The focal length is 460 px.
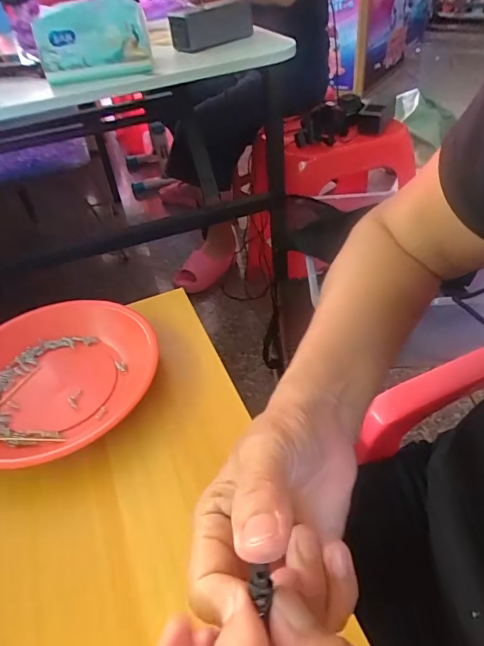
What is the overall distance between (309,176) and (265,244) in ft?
0.943

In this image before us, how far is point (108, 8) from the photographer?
0.610 meters

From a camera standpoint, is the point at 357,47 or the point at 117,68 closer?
the point at 117,68

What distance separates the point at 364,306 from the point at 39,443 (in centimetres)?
28.9

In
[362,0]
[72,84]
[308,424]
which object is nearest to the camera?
[308,424]

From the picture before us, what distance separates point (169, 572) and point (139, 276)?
1444 mm

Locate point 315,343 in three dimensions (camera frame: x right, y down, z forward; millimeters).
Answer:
(50, 14, 310)

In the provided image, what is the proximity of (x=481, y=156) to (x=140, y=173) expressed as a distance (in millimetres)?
2290

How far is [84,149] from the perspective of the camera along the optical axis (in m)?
1.365

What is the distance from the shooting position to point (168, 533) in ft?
1.033

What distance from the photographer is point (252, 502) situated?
0.177 metres

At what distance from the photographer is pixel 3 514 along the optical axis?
0.344 metres

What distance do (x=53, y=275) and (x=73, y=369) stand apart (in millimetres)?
1236

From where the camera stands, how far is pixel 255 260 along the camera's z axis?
129.4 cm

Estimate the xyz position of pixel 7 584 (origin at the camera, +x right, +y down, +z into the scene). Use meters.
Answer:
(-0.156, 0.174, 0.305)

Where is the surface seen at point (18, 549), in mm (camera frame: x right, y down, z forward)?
(-157, 159, 322)

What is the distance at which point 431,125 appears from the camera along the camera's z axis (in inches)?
59.92

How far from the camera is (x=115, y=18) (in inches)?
24.24

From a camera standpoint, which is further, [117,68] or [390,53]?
[390,53]

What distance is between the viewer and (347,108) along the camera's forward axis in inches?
39.62

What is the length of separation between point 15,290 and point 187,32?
1.080 m

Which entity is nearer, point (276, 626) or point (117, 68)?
point (276, 626)

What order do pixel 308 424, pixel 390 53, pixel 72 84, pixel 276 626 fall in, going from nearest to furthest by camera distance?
pixel 276 626 < pixel 308 424 < pixel 72 84 < pixel 390 53
